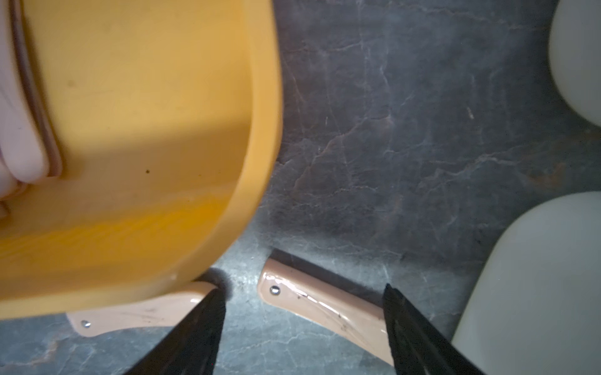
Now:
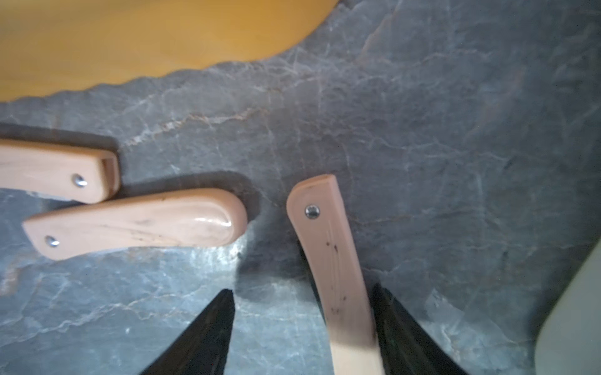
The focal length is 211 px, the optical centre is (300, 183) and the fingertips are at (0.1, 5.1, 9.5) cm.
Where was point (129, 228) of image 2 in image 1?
[141, 314]
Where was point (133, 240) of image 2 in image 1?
[143, 322]
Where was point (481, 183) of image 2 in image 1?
[386, 270]
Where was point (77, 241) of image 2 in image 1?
[104, 323]
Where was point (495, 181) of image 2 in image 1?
[396, 269]
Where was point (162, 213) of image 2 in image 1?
[163, 303]
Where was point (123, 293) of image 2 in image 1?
[135, 358]
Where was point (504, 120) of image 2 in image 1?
[394, 229]
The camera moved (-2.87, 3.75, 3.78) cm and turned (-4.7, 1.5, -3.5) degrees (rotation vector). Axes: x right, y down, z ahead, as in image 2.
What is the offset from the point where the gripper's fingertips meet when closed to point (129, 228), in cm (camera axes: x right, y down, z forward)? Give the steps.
Match in image 1: (141, 314)
Lens distortion: small, but non-square pixels can throw off triangulation
Depth by eye ≈ 8.7 cm
Right of the camera ≈ -7.1 cm
Down from the camera ≈ 1.7 cm
Offset = (right, down, depth) − fingertips = (-7.1, 1.7, 8.7) − (0.1, 5.1, 9.5) = (-7.2, -3.4, -0.8) cm
Between the fingers? no
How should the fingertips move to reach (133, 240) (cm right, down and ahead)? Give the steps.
Match in image 1: (143, 322)
Lens distortion: small, but non-square pixels can throw off triangulation
Depth by eye ≈ 8.9 cm
Right of the camera ≈ -7.1 cm
Down from the camera ≈ 2.2 cm
Offset = (right, down, depth) − fingertips = (-7.1, 2.2, 8.9) − (0.1, 5.1, 9.5) = (-7.2, -2.9, -0.6) cm
Between the fingers? no
